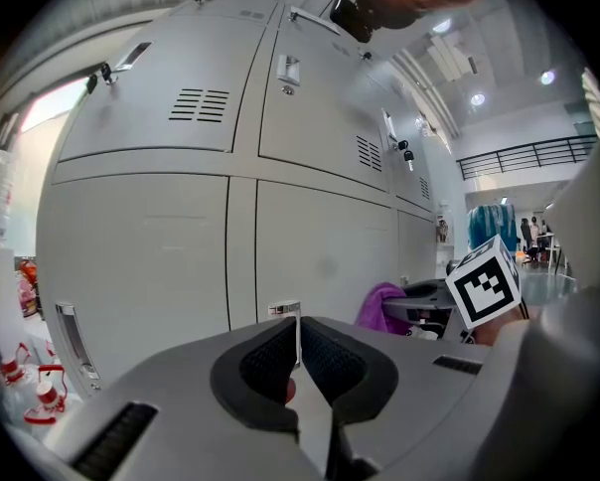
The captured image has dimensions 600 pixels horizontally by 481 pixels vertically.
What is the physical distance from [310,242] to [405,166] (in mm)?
359

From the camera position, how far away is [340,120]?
22.5cm

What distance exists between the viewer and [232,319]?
0.14 m

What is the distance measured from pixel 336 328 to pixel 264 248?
10.8 centimetres

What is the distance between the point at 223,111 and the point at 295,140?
0.331 feet

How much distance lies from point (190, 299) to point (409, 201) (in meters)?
0.46

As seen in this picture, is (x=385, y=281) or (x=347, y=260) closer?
(x=347, y=260)

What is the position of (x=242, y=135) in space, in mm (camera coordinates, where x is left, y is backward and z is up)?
(67, -152, 126)

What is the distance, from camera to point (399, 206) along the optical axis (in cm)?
29.4

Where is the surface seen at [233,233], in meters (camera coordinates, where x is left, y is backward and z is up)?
(0.068, -0.147, 0.008)

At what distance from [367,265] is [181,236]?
0.26 meters

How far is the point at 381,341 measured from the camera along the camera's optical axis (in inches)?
2.65

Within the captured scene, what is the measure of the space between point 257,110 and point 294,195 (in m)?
0.13

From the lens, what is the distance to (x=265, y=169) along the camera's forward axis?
0.16 metres

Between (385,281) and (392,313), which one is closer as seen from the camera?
(392,313)

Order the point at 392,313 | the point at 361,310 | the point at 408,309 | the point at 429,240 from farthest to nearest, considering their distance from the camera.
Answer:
the point at 429,240 > the point at 361,310 > the point at 392,313 > the point at 408,309

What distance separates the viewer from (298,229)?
181 millimetres

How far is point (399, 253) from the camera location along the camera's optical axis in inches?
11.35

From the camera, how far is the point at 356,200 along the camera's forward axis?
22.8 centimetres

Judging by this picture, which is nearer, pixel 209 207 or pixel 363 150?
pixel 209 207

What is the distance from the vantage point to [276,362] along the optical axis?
0.247 ft

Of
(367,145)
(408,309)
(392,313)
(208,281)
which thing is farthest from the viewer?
(367,145)

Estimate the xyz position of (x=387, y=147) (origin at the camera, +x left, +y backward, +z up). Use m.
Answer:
(-0.205, -0.291, 0.217)
